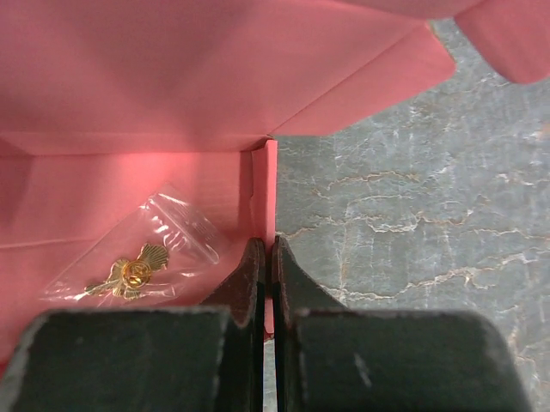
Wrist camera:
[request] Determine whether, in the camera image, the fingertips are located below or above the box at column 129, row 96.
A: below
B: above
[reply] A
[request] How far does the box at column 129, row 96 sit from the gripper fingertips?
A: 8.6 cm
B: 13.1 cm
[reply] A
